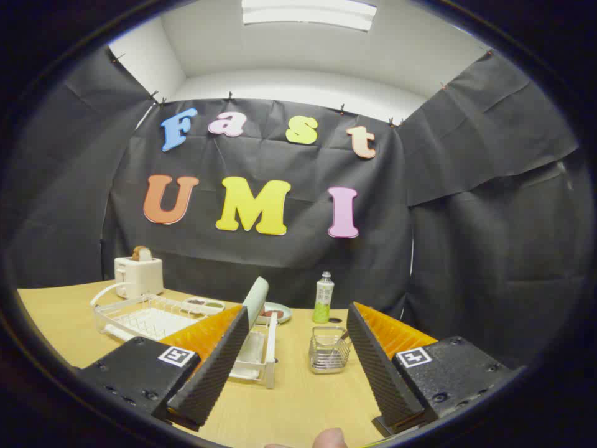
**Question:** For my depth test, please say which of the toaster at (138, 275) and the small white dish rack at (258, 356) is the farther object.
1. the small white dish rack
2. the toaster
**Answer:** 2

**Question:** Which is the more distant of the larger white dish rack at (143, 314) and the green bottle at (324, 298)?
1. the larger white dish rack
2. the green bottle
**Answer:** 2

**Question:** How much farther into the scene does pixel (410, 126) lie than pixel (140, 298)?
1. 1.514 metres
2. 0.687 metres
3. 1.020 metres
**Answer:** 2

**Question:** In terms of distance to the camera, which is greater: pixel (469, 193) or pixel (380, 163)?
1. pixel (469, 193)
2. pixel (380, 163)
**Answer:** 2

